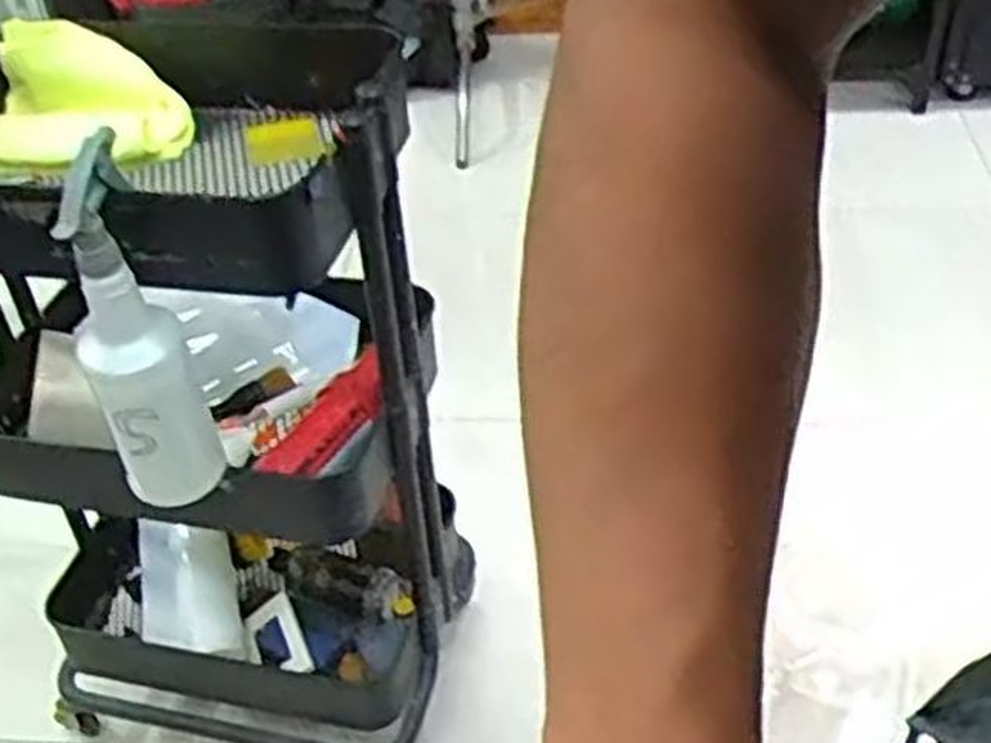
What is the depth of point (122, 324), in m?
0.860
